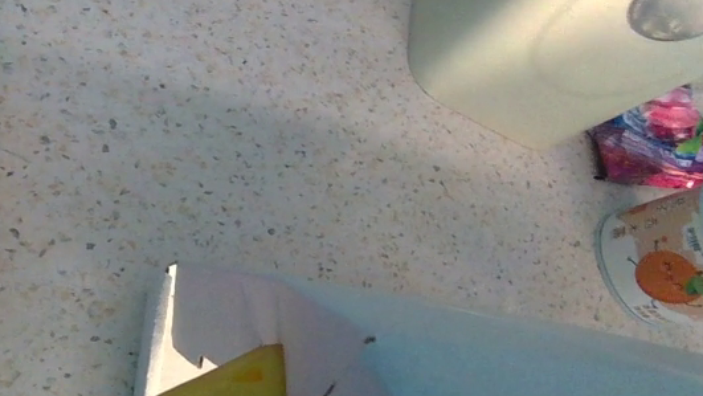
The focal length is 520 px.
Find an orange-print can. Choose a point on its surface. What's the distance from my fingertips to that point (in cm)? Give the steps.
Where the fingertips would meet: pixel (292, 382), depth: about 9.3 cm
Orange-print can: pixel (652, 247), depth: about 28.8 cm
Forward = object depth - fingertip depth = 28.8 - 9.3 = 19.5 cm
Right of the fingertips: about 20.5 cm
Down from the fingertips: about -0.4 cm
Total distance = sqrt(forward^2 + right^2 + down^2) = sqrt(19.5^2 + 20.5^2 + (-0.4)^2) = 28.3 cm
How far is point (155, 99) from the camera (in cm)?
22.3
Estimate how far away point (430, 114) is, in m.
0.297
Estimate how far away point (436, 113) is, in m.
0.300
